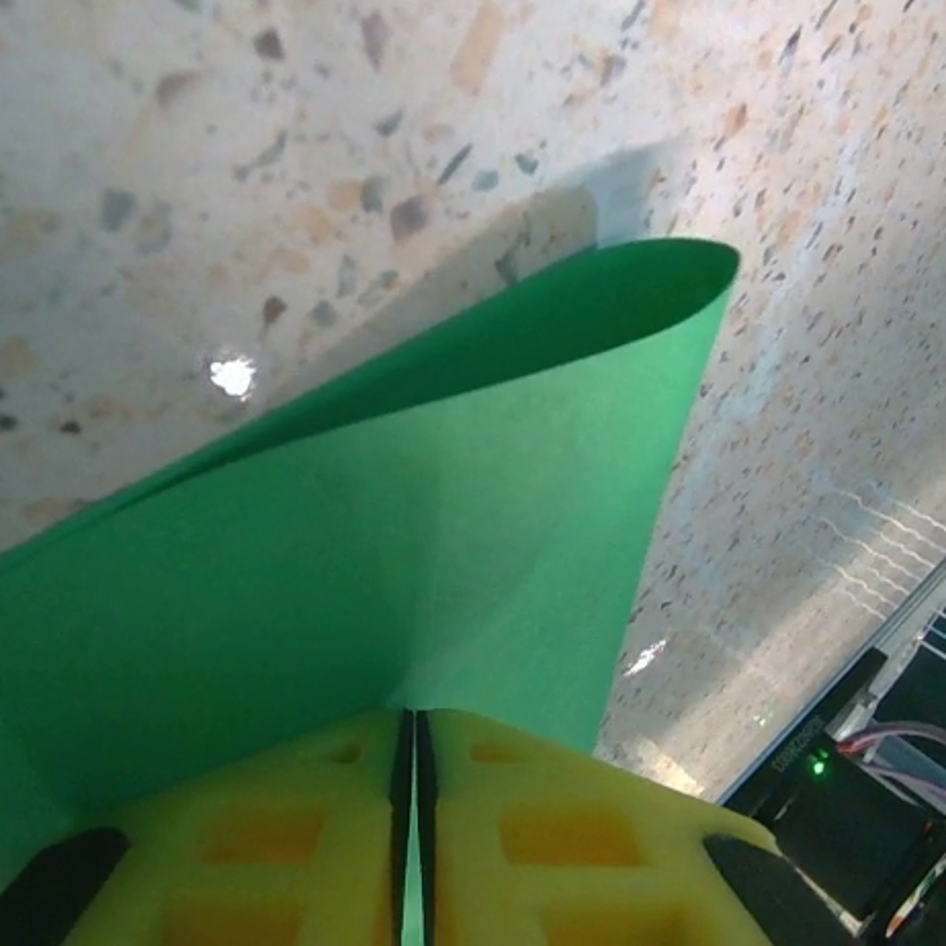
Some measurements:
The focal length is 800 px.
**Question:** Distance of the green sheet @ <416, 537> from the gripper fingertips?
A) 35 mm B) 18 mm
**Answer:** A) 35 mm

